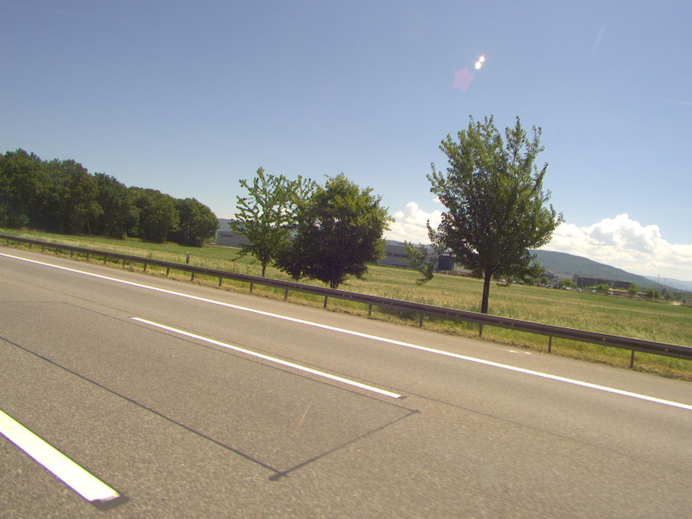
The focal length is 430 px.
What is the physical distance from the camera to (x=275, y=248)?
25325 mm

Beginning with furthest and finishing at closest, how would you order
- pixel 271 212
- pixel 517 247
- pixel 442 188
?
pixel 271 212
pixel 442 188
pixel 517 247

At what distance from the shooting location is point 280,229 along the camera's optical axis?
2523 cm

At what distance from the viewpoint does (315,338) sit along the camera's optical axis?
29.1ft

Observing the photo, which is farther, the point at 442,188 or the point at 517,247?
the point at 442,188

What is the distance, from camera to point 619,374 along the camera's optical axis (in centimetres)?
915

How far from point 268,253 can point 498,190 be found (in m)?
14.3

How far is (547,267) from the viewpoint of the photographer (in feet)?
54.8

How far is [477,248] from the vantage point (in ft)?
56.6

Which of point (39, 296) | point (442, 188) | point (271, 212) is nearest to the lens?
point (39, 296)

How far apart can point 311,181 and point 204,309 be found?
606 inches

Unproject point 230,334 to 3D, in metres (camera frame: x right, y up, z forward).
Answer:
(-2.19, -1.38, 8.25)

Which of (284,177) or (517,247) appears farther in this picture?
(284,177)

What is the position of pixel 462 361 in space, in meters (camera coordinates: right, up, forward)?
(2.32, -1.95, 8.32)

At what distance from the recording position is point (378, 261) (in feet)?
74.3

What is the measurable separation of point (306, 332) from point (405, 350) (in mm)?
2278

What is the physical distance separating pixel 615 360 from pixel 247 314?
10.2 m

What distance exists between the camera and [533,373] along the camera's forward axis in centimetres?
841

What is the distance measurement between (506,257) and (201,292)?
12129mm

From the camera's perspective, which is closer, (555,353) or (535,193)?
(555,353)

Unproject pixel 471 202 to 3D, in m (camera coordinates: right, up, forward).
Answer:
(5.44, 2.37, 18.31)

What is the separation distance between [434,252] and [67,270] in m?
15.6

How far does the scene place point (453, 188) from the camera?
1930cm
